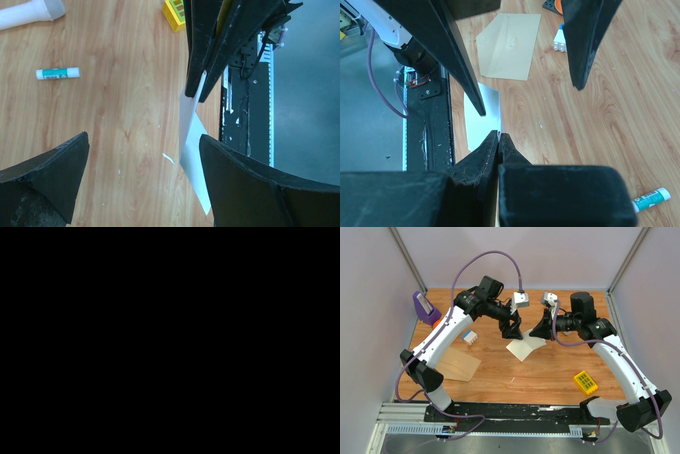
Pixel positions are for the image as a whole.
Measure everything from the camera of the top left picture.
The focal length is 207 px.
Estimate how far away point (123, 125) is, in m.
0.433
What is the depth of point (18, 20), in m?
0.402
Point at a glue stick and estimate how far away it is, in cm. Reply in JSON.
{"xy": [57, 73], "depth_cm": 40.8}
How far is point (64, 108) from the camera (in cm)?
41.9
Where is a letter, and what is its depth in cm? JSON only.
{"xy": [190, 136], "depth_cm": 15.2}
